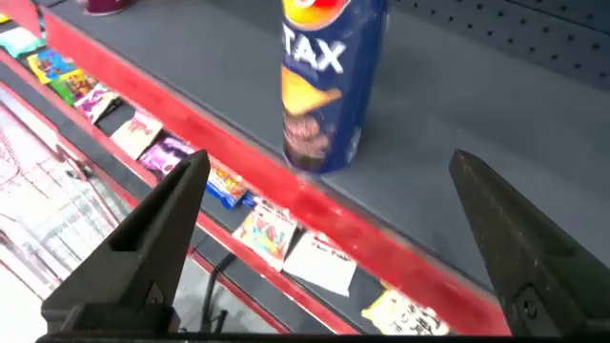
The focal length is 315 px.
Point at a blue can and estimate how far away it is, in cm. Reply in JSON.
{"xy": [328, 85], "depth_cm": 16.8}
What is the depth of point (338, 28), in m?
0.138
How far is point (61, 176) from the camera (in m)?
1.305
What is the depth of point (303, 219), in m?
0.284
